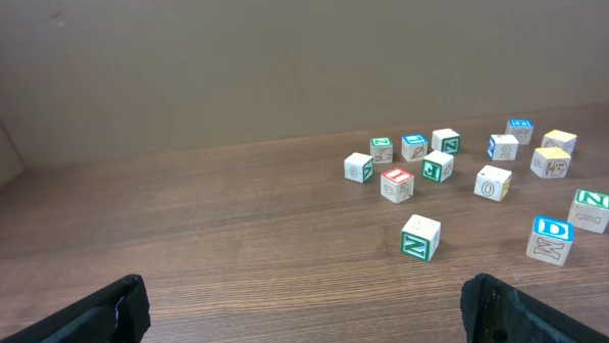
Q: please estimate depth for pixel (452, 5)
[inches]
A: Pixel (452, 5) sits about 20.7 in away.
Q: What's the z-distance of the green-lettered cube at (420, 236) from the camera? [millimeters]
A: It's roughly 316 mm from the lens.
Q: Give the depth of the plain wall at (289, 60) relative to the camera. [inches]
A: About 22.3 in from the camera.
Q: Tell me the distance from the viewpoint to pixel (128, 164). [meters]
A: 0.620 m or so.
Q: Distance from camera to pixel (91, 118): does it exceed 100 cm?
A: No.
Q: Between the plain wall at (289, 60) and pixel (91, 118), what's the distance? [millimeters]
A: approx 378 mm
